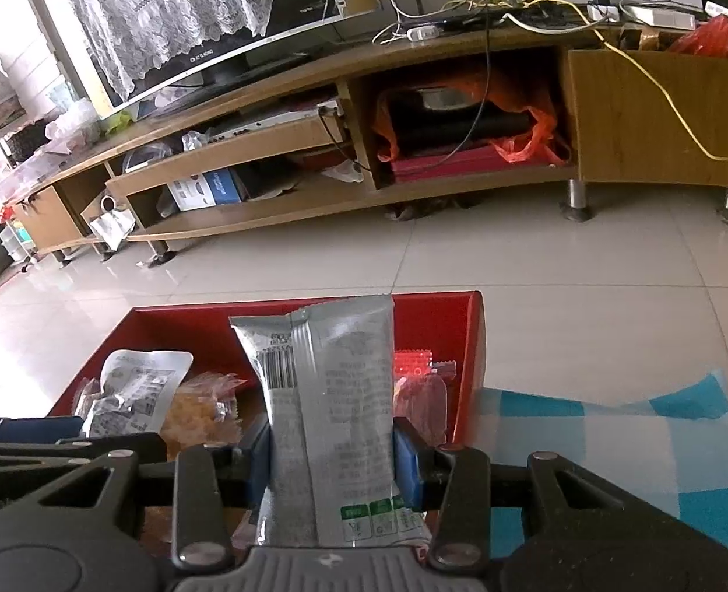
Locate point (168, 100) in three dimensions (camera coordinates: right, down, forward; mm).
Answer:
(-607, -638, 1191)

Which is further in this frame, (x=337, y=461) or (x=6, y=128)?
(x=6, y=128)

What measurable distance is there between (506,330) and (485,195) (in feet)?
1.366

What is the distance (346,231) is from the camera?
0.997m

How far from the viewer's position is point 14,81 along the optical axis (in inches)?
49.71

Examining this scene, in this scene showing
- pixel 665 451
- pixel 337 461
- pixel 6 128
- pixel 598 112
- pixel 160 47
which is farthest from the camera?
pixel 6 128

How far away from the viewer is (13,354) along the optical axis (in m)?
1.144

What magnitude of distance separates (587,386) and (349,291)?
1.535 ft

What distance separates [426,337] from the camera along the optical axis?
0.876ft

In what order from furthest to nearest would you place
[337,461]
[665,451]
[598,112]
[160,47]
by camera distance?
[160,47]
[598,112]
[665,451]
[337,461]

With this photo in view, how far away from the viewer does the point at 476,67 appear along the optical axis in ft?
2.301

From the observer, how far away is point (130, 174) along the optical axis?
954 millimetres

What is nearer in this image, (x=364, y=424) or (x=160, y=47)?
(x=364, y=424)

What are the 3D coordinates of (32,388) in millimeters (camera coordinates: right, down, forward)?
(-924, 245, 939)

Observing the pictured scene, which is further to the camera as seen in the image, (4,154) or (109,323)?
(4,154)

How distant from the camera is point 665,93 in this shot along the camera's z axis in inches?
19.49

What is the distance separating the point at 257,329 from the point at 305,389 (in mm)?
29

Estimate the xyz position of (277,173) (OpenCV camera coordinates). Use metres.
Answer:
(-0.212, -0.309, 1.049)

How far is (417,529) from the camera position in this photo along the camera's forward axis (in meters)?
0.117

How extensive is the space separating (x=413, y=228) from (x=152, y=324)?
67.9 cm

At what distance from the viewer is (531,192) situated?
91.8cm

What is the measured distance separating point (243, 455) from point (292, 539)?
0.035 metres

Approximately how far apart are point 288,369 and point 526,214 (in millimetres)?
832
